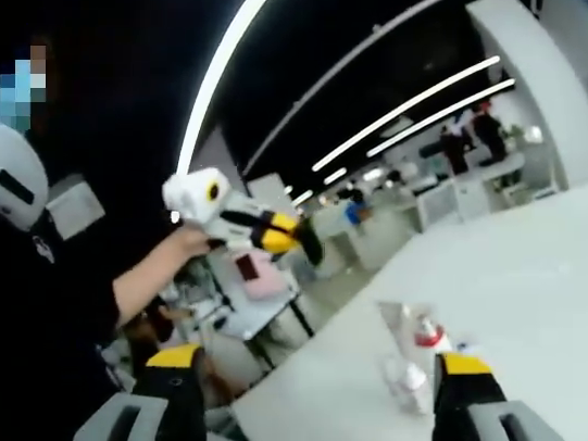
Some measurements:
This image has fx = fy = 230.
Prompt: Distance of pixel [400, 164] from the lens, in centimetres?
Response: ~487.1 centimetres.

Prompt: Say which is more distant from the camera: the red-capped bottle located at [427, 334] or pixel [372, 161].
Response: Pixel [372, 161].

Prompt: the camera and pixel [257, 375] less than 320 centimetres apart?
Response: Yes.

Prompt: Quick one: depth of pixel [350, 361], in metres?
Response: ~0.463 metres.

